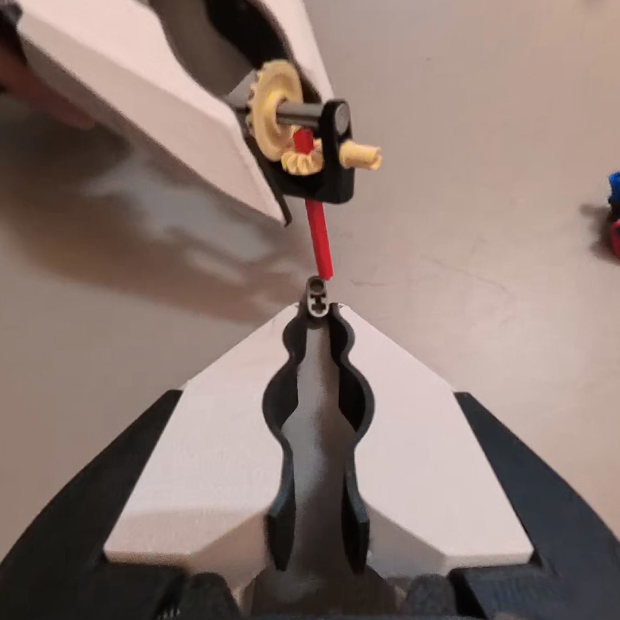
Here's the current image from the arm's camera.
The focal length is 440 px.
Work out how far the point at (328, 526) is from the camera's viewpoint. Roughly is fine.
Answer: About 13 cm from the camera.
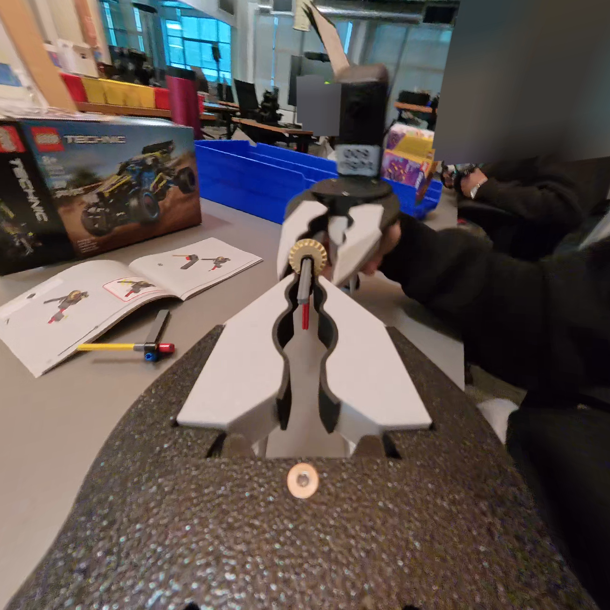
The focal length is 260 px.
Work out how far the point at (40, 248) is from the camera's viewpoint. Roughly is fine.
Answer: About 28 cm from the camera.
